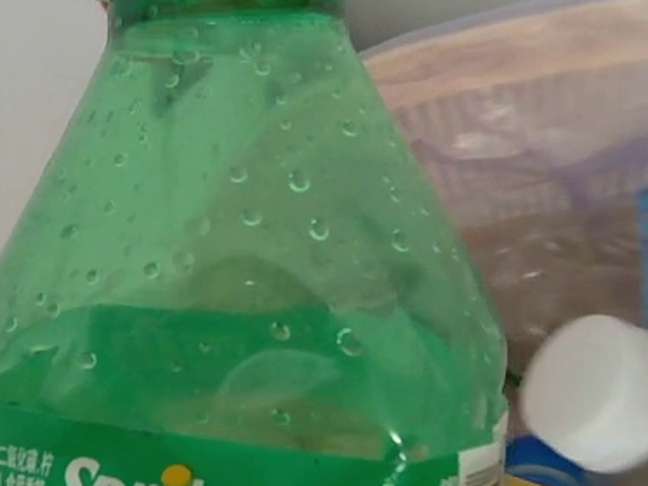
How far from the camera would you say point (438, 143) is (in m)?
0.225

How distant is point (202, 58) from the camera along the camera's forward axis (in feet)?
0.217

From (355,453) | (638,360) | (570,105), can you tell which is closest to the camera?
(355,453)

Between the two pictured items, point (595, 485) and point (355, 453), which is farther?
point (595, 485)

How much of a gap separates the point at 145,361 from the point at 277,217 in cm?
1.7

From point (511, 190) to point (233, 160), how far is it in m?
0.214

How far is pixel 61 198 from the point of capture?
0.064 metres

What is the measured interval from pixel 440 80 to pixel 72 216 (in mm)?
161

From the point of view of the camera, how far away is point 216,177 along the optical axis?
0.061 metres

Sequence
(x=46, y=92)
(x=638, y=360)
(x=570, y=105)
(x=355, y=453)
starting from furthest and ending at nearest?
(x=46, y=92) → (x=570, y=105) → (x=638, y=360) → (x=355, y=453)

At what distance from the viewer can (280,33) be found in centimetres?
6.9

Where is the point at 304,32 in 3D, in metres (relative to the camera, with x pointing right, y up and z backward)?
(-0.002, 0.022, -0.071)

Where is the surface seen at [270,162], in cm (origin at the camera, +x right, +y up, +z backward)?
(-0.5, 0.7, -6.2)

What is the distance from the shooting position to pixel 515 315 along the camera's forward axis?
0.961 ft

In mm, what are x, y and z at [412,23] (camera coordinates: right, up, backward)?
(71, 181, -584)

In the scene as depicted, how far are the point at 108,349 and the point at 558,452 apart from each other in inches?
6.89

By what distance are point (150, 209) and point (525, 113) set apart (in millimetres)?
187

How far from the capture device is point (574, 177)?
0.838ft

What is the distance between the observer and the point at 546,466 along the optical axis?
0.212 meters

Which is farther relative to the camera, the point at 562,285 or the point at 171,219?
the point at 562,285

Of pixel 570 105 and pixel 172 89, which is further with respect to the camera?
pixel 570 105

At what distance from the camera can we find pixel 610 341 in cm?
20.3
